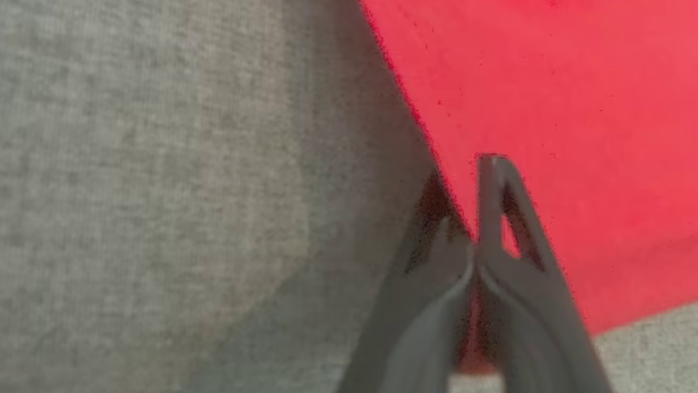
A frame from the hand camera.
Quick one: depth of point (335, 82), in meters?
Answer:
0.111 meters
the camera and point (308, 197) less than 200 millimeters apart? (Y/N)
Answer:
Y
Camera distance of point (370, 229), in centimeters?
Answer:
11.3 centimeters
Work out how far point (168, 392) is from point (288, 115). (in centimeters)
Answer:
4.4 centimeters
